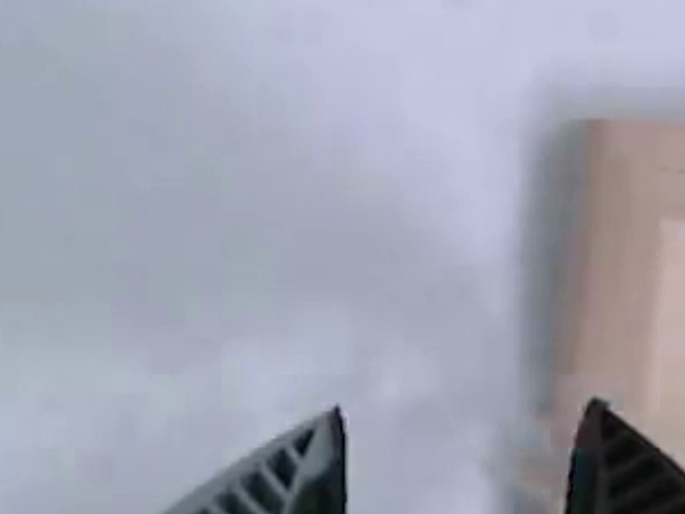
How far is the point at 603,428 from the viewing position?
0.12 metres

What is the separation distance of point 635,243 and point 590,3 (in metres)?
0.03

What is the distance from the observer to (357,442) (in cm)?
13.9

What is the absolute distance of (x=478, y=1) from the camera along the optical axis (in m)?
0.13

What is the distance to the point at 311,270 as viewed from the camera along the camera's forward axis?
134 millimetres

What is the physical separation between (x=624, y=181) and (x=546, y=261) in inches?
0.56

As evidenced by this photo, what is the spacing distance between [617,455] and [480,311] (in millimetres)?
29

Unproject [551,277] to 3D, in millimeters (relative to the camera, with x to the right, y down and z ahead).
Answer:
(27, 3, 133)

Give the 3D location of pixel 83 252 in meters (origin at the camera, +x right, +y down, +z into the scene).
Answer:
(-0.033, -0.001, 0.135)

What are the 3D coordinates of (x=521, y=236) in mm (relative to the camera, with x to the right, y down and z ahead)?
(23, -3, 132)

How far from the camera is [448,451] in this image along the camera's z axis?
13.9 centimetres

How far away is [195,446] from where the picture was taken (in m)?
0.14

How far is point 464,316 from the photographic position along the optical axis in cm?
13.5

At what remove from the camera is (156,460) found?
0.461ft

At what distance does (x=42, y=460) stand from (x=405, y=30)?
74 millimetres

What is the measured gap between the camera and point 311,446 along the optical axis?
117 millimetres

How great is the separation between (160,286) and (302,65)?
0.03 meters

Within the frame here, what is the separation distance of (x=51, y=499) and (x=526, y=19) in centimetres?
8.9
